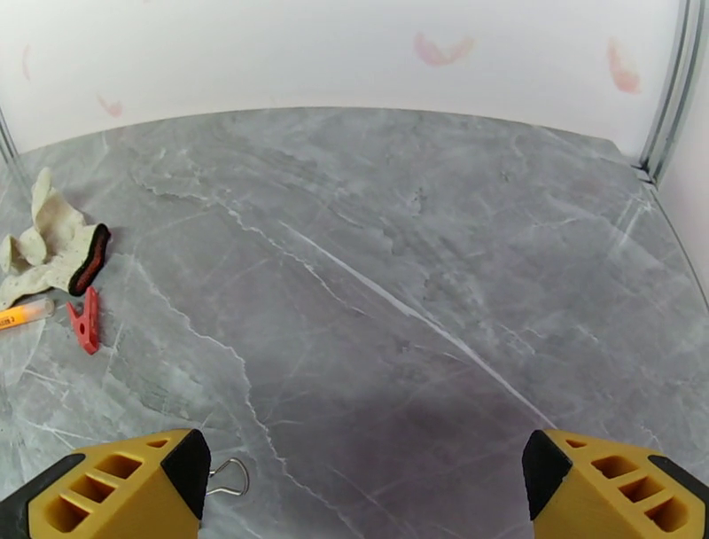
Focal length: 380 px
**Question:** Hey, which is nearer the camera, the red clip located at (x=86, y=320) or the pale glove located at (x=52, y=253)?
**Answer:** the red clip

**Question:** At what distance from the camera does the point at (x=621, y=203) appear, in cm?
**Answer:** around 29.4 cm

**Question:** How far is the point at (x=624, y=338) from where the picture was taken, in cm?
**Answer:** around 19.9 cm

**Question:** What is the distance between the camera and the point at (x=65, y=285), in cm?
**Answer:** around 22.1 cm

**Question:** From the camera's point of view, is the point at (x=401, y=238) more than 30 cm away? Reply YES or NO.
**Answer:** NO

